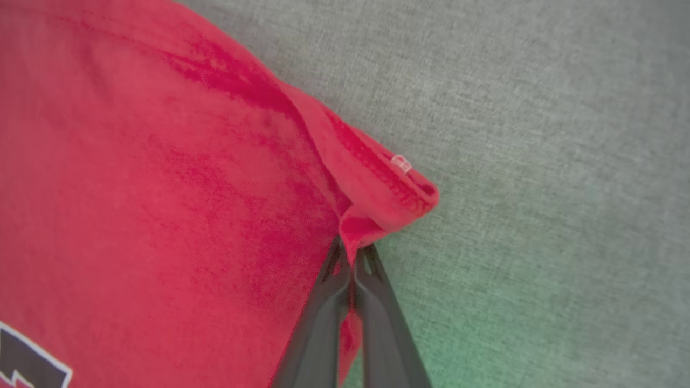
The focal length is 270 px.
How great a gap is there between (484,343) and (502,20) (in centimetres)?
11.3

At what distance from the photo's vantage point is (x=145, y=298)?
0.303ft

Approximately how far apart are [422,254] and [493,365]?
0.151 feet

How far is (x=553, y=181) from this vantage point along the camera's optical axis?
0.294 ft

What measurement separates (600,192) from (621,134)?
0.87 inches

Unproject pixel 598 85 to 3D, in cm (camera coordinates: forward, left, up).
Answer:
(9.0, -8.9, 3.8)

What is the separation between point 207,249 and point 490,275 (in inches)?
3.81

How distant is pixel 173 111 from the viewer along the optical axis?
0.09m

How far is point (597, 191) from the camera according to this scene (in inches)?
3.51

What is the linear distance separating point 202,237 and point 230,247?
10mm

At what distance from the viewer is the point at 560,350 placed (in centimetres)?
9.0

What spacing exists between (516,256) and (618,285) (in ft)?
0.12

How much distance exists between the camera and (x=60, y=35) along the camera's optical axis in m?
0.10

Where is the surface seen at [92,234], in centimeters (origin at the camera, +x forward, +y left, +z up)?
(9.4, 9.1, -1.5)

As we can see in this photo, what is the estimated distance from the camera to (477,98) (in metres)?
0.09

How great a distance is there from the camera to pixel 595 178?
89 mm

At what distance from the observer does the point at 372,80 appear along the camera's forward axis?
0.09 m

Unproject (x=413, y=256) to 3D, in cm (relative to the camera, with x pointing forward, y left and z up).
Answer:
(9.2, -2.4, -2.2)
